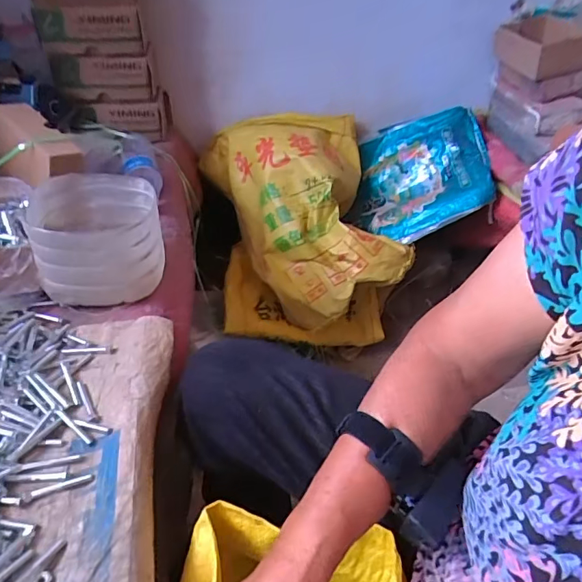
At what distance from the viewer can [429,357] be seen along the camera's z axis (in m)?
0.386

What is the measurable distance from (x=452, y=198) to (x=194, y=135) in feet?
2.255

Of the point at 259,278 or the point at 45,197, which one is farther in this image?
the point at 259,278

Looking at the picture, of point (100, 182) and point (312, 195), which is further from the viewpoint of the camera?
point (312, 195)

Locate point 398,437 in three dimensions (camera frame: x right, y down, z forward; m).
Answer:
(0.084, 0.115, 0.369)

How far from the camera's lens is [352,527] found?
13.56 inches

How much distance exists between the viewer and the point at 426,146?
106.6cm

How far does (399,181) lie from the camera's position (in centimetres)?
109.6

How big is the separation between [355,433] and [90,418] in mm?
274

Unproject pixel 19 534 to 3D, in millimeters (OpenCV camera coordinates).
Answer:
(-226, 202, 390)

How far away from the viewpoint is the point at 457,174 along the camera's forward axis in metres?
1.016

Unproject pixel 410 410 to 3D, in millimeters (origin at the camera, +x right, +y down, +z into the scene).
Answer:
(96, 96, 376)

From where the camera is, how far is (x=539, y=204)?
0.295m

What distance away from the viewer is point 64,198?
24.99 inches

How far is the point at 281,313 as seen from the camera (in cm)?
104.2

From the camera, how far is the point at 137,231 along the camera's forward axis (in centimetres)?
55.4

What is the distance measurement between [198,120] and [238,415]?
948 millimetres

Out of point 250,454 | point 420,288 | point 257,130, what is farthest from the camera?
point 420,288

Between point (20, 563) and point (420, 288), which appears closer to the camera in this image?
point (20, 563)

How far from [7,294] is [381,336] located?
2.505 feet

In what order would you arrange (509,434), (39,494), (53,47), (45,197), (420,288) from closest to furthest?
(509,434) < (39,494) < (45,197) < (53,47) < (420,288)

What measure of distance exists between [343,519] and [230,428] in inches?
6.96

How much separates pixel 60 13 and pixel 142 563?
867mm
